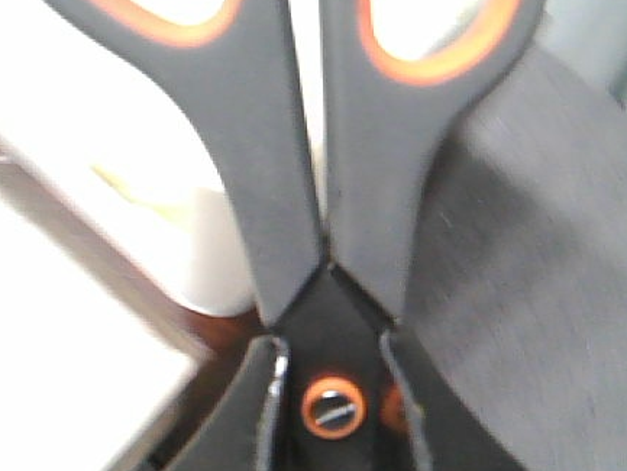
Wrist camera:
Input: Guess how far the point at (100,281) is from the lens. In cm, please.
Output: It's roughly 32.1cm from the lens.
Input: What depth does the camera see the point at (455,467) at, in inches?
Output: Around 3.0in.
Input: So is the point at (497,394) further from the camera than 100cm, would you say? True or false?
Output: false
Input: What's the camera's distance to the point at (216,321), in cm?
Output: I'd estimate 24.7cm.
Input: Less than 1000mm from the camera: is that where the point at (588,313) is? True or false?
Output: true
